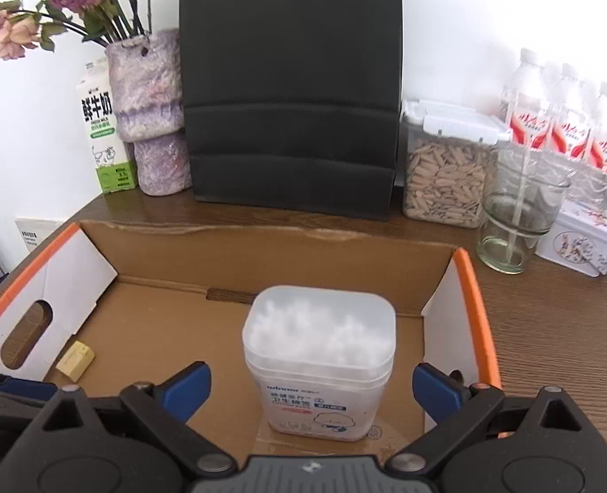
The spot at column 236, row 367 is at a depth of 212 mm.
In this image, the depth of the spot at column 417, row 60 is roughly 350 mm.
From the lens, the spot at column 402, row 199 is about 401 mm away.
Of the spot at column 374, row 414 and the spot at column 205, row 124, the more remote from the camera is the spot at column 205, row 124.
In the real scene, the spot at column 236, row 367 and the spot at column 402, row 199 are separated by 292 mm, point to point.
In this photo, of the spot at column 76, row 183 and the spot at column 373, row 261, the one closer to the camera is the spot at column 373, row 261.
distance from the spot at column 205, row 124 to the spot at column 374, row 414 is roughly 353 mm
